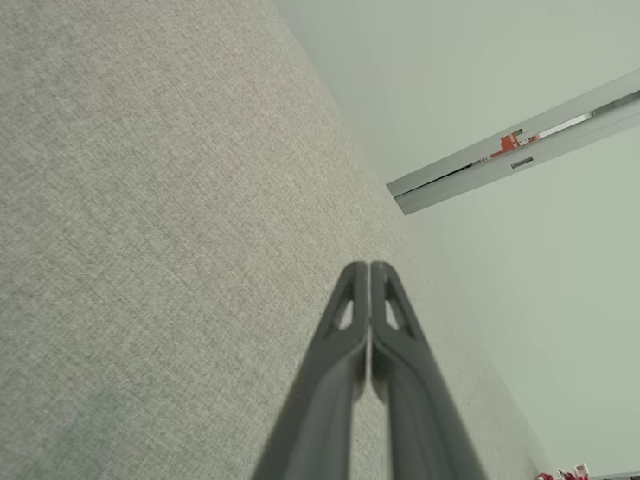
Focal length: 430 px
The z-distance from the camera to pixel (66, 356) is 142 millimetres.
The z-distance from the camera to pixel (387, 97) is 684 millimetres.
The z-distance from the camera to pixel (189, 266) is 189 millimetres.
The z-distance from the camera to pixel (71, 267) is 152 millimetres.
The z-distance from the camera to pixel (78, 25) is 189 millimetres.
The z-distance from the camera to pixel (513, 325) is 869 millimetres.
